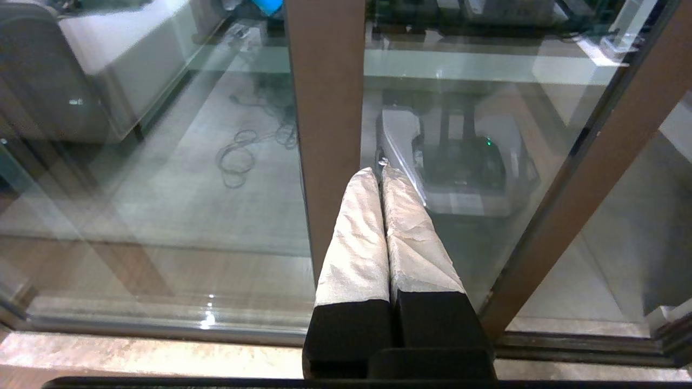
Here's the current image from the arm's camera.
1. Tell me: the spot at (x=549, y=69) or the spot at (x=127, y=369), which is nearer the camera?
The spot at (x=549, y=69)
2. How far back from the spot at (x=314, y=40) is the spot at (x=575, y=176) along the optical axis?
0.215m
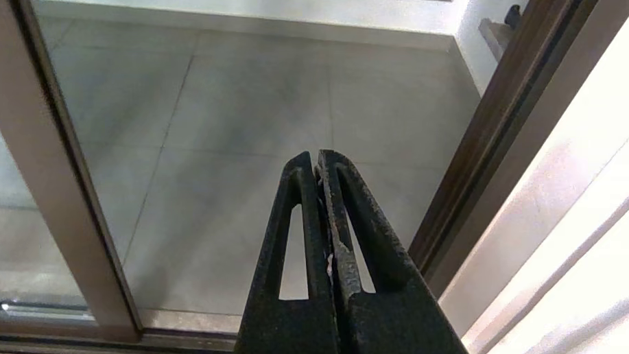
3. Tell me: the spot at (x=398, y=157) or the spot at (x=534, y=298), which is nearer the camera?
The spot at (x=534, y=298)
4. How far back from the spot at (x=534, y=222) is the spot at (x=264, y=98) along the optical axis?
1.172m
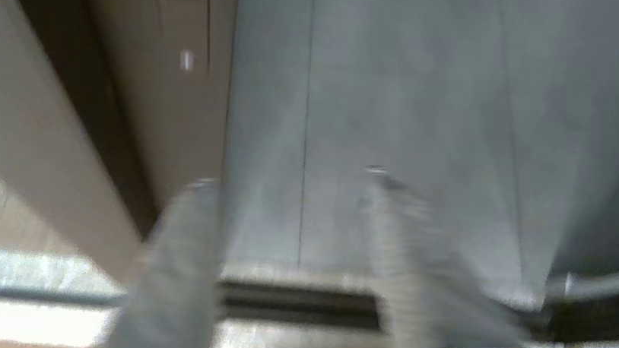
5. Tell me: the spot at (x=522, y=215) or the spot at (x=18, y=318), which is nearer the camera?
The spot at (x=18, y=318)
